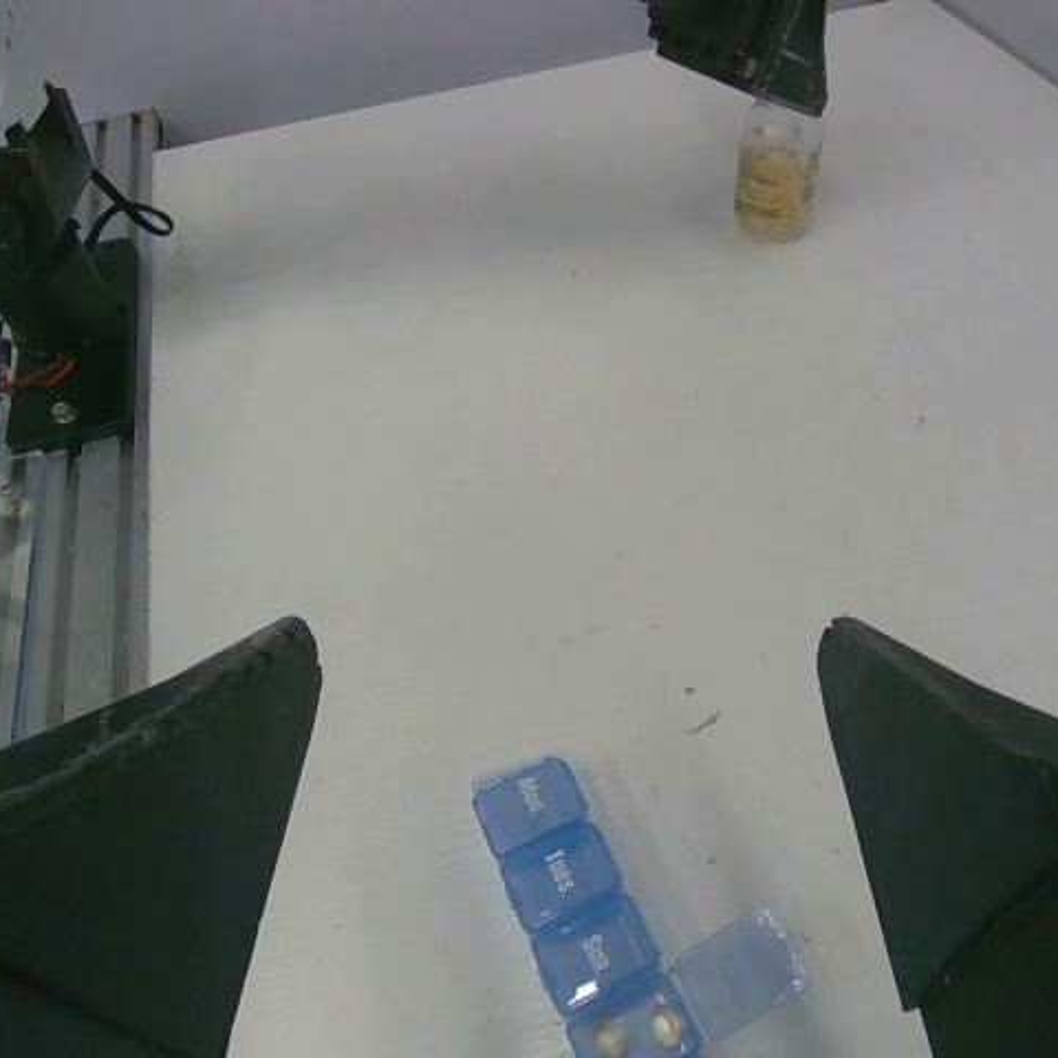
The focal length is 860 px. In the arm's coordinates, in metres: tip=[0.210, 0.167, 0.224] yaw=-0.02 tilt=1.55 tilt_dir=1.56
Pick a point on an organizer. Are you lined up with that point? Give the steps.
Organizer: at (571, 882)
Going straight down, the gripper lands at: (607, 920)
Offset right in the picture ≈ -0.012 m
Offset up in the picture ≈ 0.012 m
Picture right, in the arm's axes = (cos(yaw), sin(yaw)) = (cos(-0.02), sin(-0.02)) = (1.000, -0.020)
Picture up, in the arm's axes = (-sin(yaw), cos(yaw)) = (0.020, 1.000)
Move = offset right × picture right + offset up × picture up = -0.012 × (1.000, -0.020) + 0.012 × (0.020, 1.000) = (-0.012, 0.012) m
New position = tip + move = (0.210, 0.167) + (-0.012, 0.012) = (0.198, 0.179) m
Distance to move = √((-0.012)² + 0.012²) = 0.017 m
Lined up (within 0.02 m)? 0.017 < 0.02, so yes
